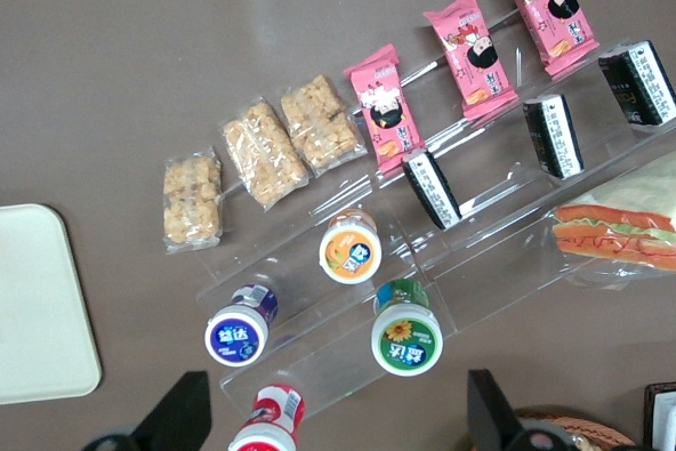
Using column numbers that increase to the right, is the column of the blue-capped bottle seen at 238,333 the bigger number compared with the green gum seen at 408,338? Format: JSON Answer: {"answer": "no"}
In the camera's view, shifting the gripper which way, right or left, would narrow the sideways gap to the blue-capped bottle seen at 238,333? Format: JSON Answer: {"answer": "left"}
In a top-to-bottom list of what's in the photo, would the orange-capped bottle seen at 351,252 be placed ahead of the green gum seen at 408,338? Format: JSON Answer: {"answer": "yes"}
